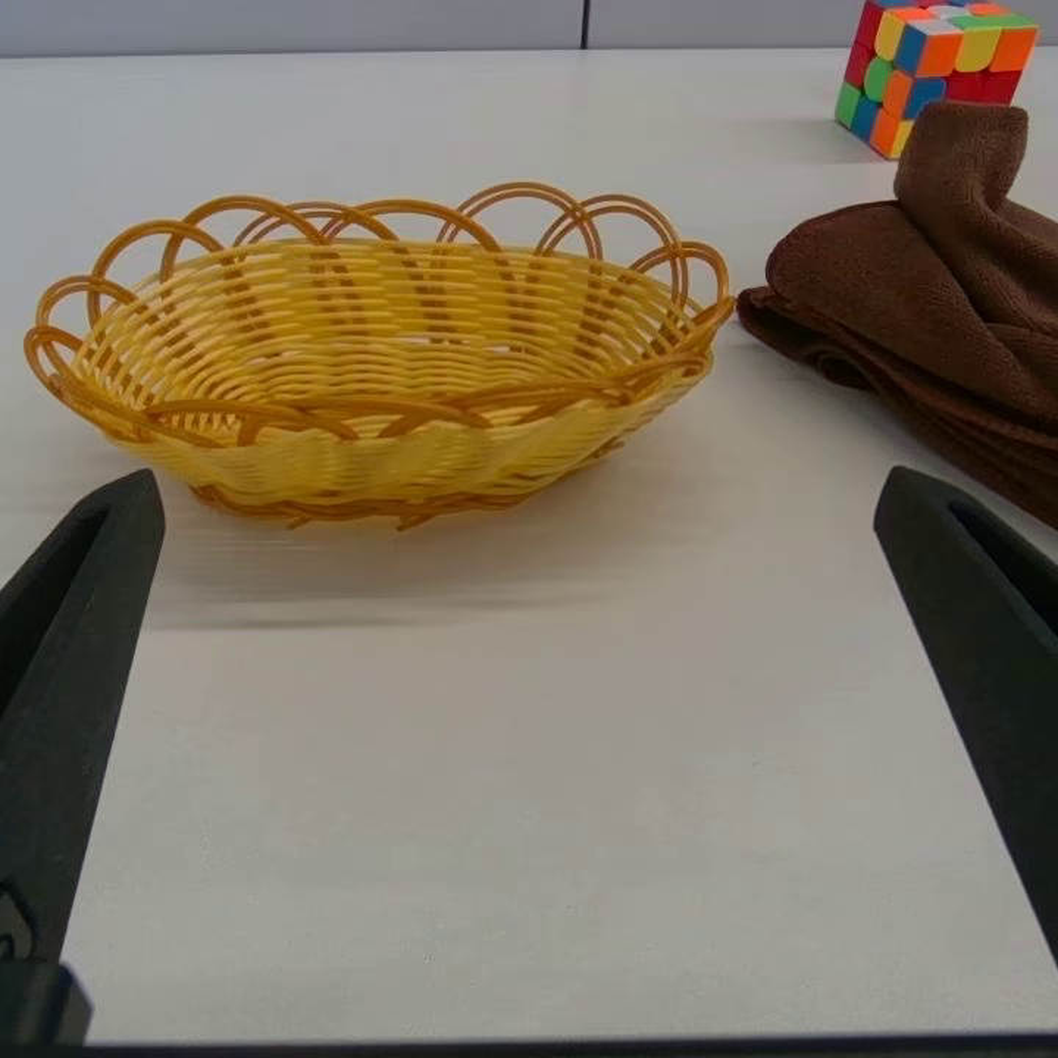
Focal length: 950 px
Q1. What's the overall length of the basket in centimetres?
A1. My estimate is 16.8 centimetres.

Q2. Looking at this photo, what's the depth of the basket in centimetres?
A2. It's 29.7 centimetres away.

